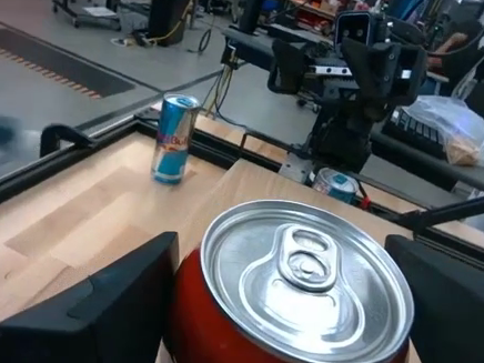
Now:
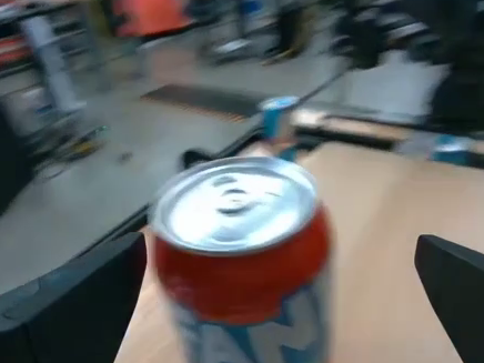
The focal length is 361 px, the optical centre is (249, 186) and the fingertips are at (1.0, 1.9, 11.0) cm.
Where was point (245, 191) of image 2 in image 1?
[325, 264]
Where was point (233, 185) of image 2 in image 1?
[315, 249]
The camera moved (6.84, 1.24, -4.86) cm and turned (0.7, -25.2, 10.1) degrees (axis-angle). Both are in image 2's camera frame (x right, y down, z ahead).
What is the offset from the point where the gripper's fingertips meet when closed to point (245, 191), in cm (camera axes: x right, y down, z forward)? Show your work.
Match in image 1: (325, 264)
Lens distortion: small
Corrected for the turn = (325, 264) rotated by (-0.7, 25.2, -10.1) degrees = (540, 253)
Disparity in x = 540 − 245 = 295 px
Pixels from centre = 540 − 249 = 291 px
Depth = (focal length × move right − pixels from centre × move ahead) ÷ disparity = (361 × 6.84 − 291 × (-4.86)) ÷ 295 = (2469.24 − (-1414.26)) ÷ 295 = 3883.5 ÷ 295 = 13.2 cm
Right of the camera = (x − centre x) × depth ÷ focal length = (245 − 249) × 13.2 ÷ 361 = -0.1 cm
Down from the camera = (y − centre y) × depth ÷ focal length = (191 − 186) × 13.2 ÷ 361 = 0.2 cm
Offset = (right, down, depth) − fingertips = (-0.1, 0.2, 13.2) − (1.0, 1.9, 11.0) = (-1.1, -1.7, 2.2) cm
Between the fingers? no
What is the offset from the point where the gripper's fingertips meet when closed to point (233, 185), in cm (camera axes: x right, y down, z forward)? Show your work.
Match in image 1: (315, 249)
Lens distortion: small
Corrected for the turn = (315, 249) rotated by (-0.7, 25.2, -10.1) degrees = (521, 236)
Disparity in x = 521 − 233 = 288 px
Pixels from centre = 521 − 249 = 272 px
Depth = (focal length × move right − pixels from centre × move ahead) ÷ disparity = (361 × 6.84 − 272 × (-4.86)) ÷ 288 = (2469.24 − (-1321.92)) ÷ 288 = 3791.16 ÷ 288 = 13.2 cm
Right of the camera = (x − centre x) × depth ÷ focal length = (233 − 249) × 13.2 ÷ 361 = -0.6 cm
Down from the camera = (y − centre y) × depth ÷ focal length = (185 − 186) × 13.2 ÷ 361 = 0.0 cm
Offset = (right, down, depth) − fingertips = (-0.6, 0.0, 13.2) − (1.0, 1.9, 11.0) = (-1.6, -1.9, 2.2) cm
Between the fingers? no
